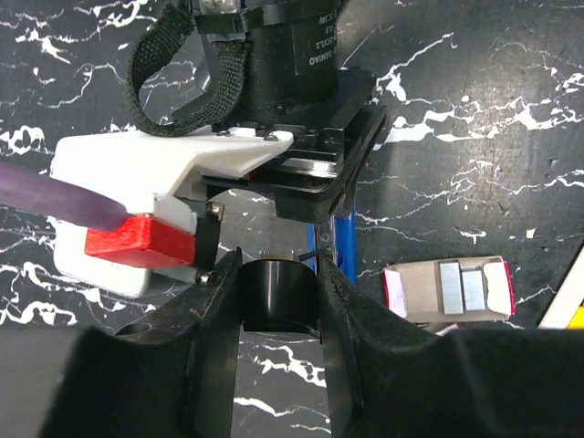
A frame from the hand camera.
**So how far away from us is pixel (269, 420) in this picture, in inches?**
11.7 in or so.

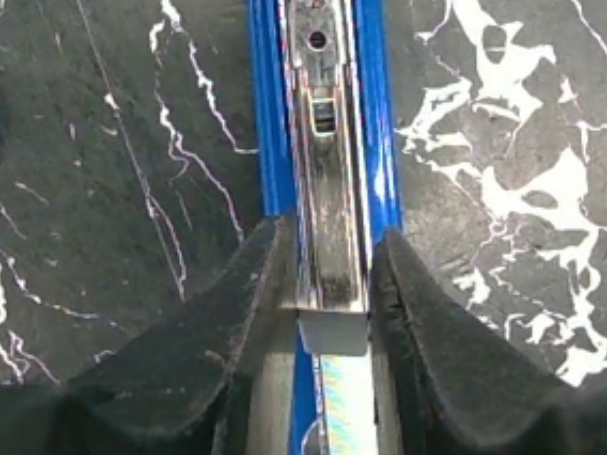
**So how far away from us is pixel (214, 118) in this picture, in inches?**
8.3 in or so.

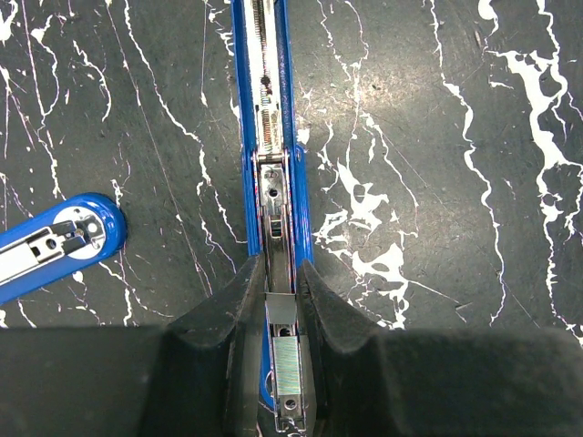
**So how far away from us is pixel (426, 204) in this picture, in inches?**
7.4 in or so.

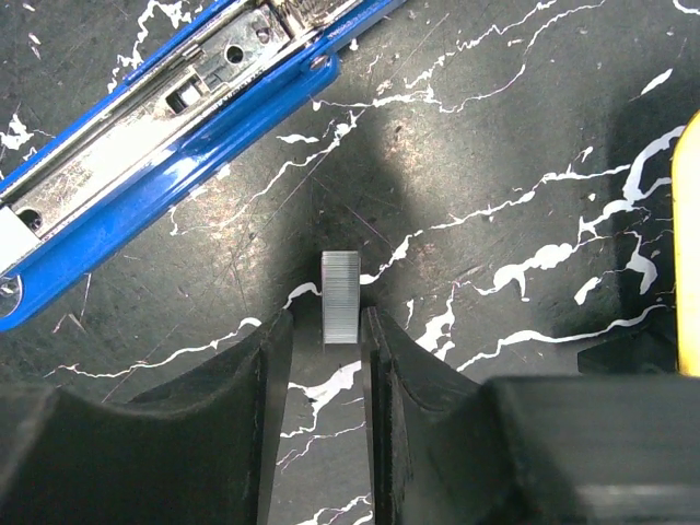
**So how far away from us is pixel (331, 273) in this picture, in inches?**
5.8 in or so.

